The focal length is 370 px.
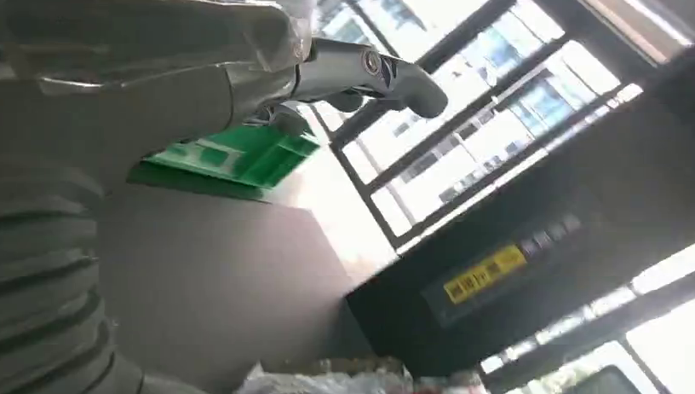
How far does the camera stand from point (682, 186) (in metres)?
0.352

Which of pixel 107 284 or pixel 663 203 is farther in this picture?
pixel 663 203

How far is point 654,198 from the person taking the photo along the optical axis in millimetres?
360

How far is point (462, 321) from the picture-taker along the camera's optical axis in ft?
1.328

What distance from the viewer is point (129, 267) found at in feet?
0.899

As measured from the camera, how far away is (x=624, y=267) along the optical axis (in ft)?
1.182

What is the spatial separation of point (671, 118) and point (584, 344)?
154.3 centimetres

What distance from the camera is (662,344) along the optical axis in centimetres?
159.8

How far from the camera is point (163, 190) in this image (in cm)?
35.8

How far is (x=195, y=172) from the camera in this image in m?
0.430

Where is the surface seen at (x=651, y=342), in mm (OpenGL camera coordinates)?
(1389, -666, -1614)

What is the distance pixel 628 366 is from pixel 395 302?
72.23 inches

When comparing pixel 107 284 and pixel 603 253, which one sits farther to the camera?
pixel 603 253

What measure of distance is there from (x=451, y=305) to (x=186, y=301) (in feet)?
0.909

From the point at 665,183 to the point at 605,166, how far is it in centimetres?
5.5

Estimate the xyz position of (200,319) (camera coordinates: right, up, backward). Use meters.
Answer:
(-0.121, -0.101, -0.302)

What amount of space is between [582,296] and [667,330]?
1.794 m

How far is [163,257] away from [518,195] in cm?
37.1

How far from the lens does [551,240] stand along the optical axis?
392 millimetres

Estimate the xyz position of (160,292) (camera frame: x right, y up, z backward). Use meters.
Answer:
(-0.145, -0.074, -0.285)

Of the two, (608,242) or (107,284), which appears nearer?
(107,284)
